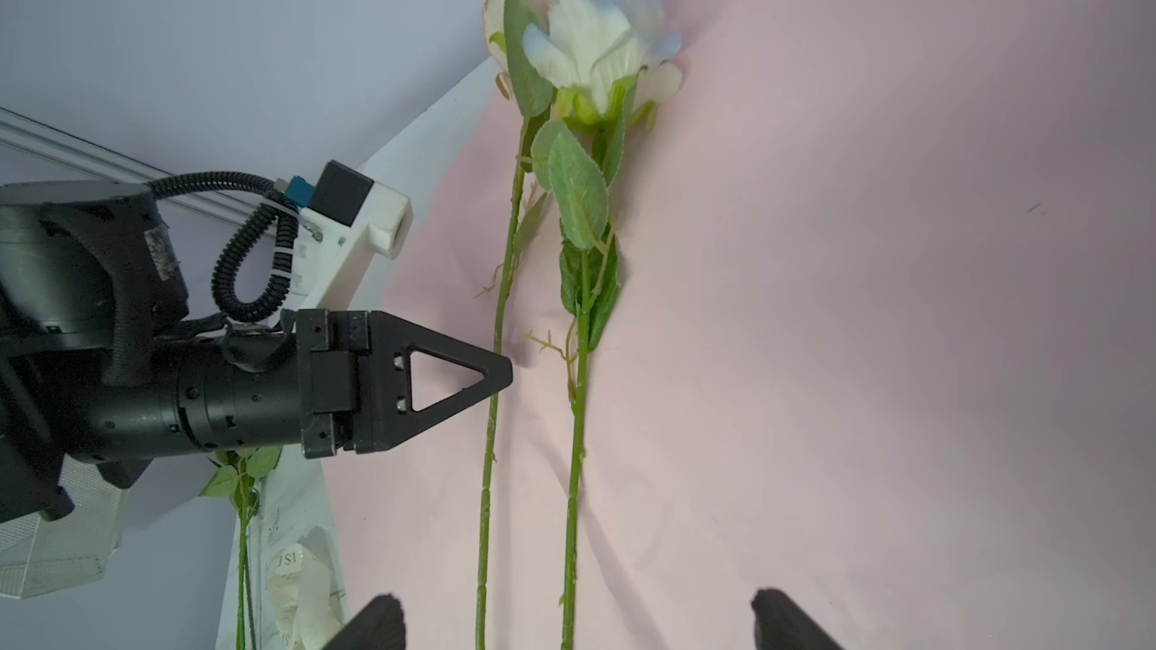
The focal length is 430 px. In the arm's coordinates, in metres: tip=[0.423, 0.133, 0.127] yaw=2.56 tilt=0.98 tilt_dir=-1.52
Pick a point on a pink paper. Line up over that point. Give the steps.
Pink paper: at (891, 406)
Spot straight below the gripper: (740, 560)
Gap right in the picture ≈ 0.058 m
Gap up in the picture ≈ 0.051 m
Picture right, in the arm's axes = (cos(yaw), sin(yaw)) = (cos(2.56), sin(2.56)) = (-0.836, 0.549)
Picture up, in the arm's axes = (-sin(yaw), cos(yaw)) = (-0.549, -0.836)
Move = gap right × picture right + gap up × picture up = 0.058 × (-0.836, 0.549) + 0.051 × (-0.549, -0.836) = (-0.076, -0.011) m
Goal = tip + move = (0.423, 0.133) + (-0.076, -0.011) = (0.347, 0.122) m
Length of the move = √((-0.076)² + (-0.011)²) = 0.077 m
Lined up before moving (within 0.02 m)? 0.077 ≥ 0.02, so no
